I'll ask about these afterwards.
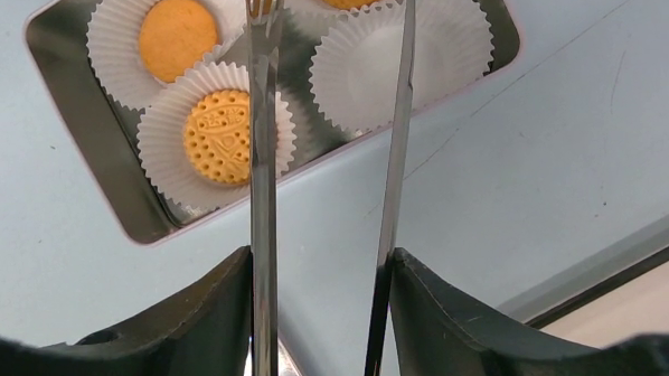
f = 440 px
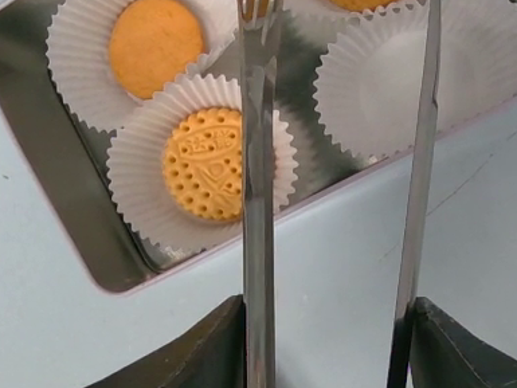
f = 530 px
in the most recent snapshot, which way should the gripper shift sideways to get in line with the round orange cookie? Left.
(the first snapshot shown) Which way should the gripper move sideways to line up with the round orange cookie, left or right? Left.
